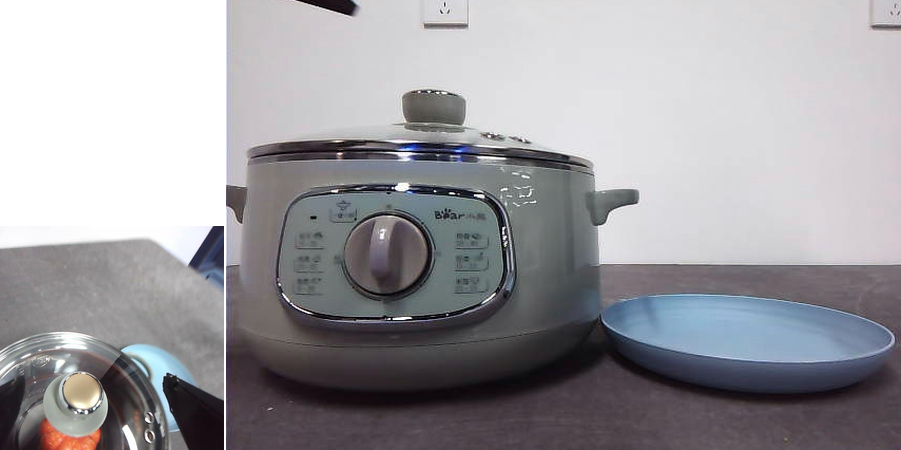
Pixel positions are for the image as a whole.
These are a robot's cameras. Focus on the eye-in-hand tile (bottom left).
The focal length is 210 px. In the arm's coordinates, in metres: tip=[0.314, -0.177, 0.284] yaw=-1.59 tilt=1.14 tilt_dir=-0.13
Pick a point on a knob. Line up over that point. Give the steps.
Knob: pixel (81, 391)
Where the gripper would land: (69, 438)
Gap right in the picture ≈ 0.004 m
Gap up in the picture ≈ 0.036 m
Picture right, in the arm's axes = (cos(yaw), sin(yaw)) = (cos(-1.59), sin(-1.59)) = (-0.019, -1.000)
Picture up, in the arm's axes = (-sin(yaw), cos(yaw)) = (1.000, -0.019)
Move = gap right × picture right + gap up × picture up = 0.004 × (-0.019, -1.000) + 0.036 × (1.000, -0.019) = (0.036, -0.005) m
New position = tip + move = (0.314, -0.177) + (0.036, -0.005) = (0.350, -0.182) m
Length of the move = √(0.036² + (-0.005)²) = 0.036 m
Lined up already (within 0.02 m)? 0.036 ≥ 0.02, so no
